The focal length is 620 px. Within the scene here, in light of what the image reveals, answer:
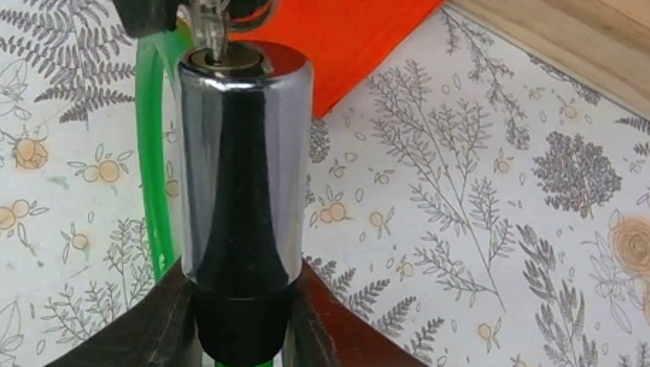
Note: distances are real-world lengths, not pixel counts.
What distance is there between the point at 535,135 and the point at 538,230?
6.6cm

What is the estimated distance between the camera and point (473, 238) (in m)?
0.38

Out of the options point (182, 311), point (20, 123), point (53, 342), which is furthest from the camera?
point (20, 123)

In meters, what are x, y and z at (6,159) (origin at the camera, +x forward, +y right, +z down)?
(0.316, -0.174, -0.013)

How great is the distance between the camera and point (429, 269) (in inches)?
14.46

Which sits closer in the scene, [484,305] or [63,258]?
[63,258]

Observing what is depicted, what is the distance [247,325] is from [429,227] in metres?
0.28

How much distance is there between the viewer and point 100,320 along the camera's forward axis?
0.30 m

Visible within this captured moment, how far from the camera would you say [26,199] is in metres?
0.31

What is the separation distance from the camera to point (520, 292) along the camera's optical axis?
1.245 ft

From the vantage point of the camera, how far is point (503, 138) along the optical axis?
1.366 ft

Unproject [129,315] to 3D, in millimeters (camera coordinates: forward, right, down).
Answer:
(100, -33, 22)

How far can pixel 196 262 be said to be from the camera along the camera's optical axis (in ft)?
0.34

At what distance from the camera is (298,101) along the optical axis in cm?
9.4

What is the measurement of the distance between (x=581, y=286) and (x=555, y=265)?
0.77 inches

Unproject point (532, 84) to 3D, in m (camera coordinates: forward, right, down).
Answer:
(0.440, 0.139, -0.068)

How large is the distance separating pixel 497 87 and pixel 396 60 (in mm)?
72

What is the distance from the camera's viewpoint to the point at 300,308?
110 millimetres

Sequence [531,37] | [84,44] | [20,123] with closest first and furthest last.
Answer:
[20,123] → [84,44] → [531,37]

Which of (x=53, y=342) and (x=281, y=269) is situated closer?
(x=281, y=269)

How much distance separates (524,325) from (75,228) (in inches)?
10.28

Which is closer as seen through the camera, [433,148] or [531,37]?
[433,148]

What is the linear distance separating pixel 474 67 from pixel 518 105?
0.04m
